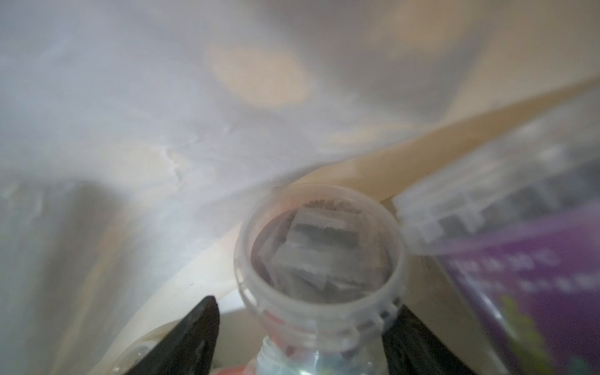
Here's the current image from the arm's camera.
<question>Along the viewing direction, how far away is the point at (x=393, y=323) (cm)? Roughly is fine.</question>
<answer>8</answer>
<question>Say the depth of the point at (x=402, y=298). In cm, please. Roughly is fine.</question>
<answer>11</answer>
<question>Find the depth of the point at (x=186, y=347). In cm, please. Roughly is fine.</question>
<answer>7</answer>
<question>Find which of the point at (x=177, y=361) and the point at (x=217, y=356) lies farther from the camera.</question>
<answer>point at (x=217, y=356)</answer>
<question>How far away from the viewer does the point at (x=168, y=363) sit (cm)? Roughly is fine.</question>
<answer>6</answer>
